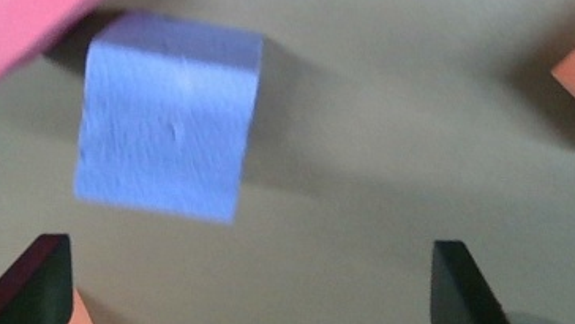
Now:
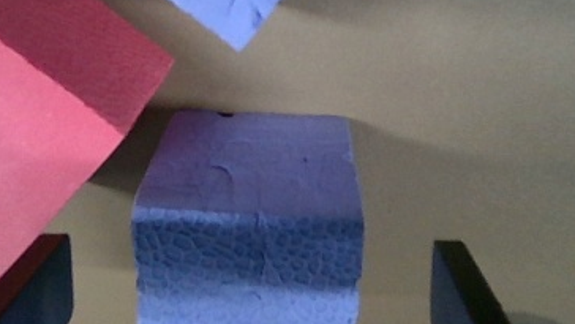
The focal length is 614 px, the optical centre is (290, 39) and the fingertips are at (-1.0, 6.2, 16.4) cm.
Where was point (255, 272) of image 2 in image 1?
[174, 107]
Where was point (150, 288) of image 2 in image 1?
[93, 112]
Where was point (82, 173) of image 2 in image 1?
[59, 10]
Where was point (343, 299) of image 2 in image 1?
[234, 136]
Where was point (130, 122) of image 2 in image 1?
out of view
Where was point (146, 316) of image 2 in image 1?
[86, 134]
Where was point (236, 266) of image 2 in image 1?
[160, 100]
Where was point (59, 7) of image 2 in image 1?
out of view
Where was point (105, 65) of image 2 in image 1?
out of view
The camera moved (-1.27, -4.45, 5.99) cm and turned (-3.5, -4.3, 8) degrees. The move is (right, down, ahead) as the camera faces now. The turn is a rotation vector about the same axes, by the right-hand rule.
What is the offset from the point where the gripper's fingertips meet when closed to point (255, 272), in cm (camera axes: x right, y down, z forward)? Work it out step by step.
Same point in image 1: (174, 107)
Lens distortion: small
With the camera's turn undone = (174, 107) rotated by (3.5, 4.3, -8) degrees = (229, 81)
Disparity in y = 81 - 272 = -191 px
Pixels from centre = 81 - 39 = 42 px
Depth = (focal length * move down - pixels from centre * move ahead) / disparity = (614 * (-4.45) - 42 * 5.99) / (-191) = (-2732.3 - 251.58) / (-191) = -2983.88 / (-191) = 15.6 cm
Right of the camera = (x - centre x) * depth / focal length = (255 - 290) * 15.6 / 614 = -0.9 cm
Down from the camera = (y - centre y) * depth / focal length = (272 - 39) * 15.6 / 614 = 5.9 cm
From the fingertips = (right, down, depth) - fingertips = (-0.9, 5.9, 15.6) - (-1.0, 6.2, 16.4) = (0.1, -0.3, -0.8) cm
Is that point where the fingertips would close? yes
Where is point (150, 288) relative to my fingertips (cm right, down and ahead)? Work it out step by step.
Same point in image 1: (93, 112)
Lens distortion: small
With the camera's turn undone = (93, 112) rotated by (3.5, 4.3, -8) degrees = (153, 96)
Disparity in y = 96 - 288 = -192 px
Pixels from centre = 96 - 39 = 57 px
Depth = (focal length * move down - pixels from centre * move ahead) / disparity = (614 * (-4.45) - 57 * 5.99) / (-192) = (-2732.3 - 341.43) / (-192) = -3073.73 / (-192) = 16.0 cm
Right of the camera = (x - centre x) * depth / focal length = (150 - 290) * 16.0 / 614 = -3.6 cm
Down from the camera = (y - centre y) * depth / focal length = (288 - 39) * 16.0 / 614 = 6.5 cm
From the fingertips = (right, down, depth) - fingertips = (-3.6, 6.5, 16.0) - (-1.0, 6.2, 16.4) = (-2.6, 0.3, -0.4) cm
Is that point where the fingertips would close? maybe
